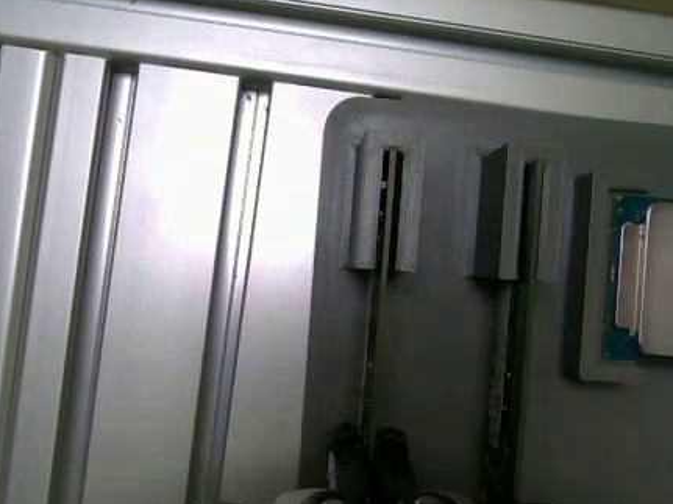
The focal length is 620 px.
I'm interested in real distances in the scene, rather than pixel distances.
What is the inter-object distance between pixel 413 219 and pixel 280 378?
62 mm

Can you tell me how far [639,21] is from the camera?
0.191 m

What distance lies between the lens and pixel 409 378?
176 millimetres

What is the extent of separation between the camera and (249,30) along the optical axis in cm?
18.2

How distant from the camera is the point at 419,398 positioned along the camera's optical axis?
17.6 centimetres

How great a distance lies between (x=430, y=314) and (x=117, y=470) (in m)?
0.101

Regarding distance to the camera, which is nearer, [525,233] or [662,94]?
[525,233]

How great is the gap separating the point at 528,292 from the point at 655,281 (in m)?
0.038

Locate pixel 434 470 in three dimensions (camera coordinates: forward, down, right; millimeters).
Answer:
(175, 62, 28)

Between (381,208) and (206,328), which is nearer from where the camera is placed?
(381,208)

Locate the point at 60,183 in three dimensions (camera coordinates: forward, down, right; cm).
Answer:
(17.6, -2.0, -8.0)

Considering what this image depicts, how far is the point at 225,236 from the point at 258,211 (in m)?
0.012

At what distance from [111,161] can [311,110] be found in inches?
2.40

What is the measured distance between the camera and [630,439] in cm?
18.0

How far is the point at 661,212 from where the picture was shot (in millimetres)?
170

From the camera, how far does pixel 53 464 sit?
0.173 metres

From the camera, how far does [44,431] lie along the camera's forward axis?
173 millimetres

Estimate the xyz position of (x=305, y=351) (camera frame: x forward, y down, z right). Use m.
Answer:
(0.179, 0.029, -0.009)

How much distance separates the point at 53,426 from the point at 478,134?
0.150 meters

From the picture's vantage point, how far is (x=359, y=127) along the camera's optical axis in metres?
0.178

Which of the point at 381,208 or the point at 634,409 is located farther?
the point at 634,409
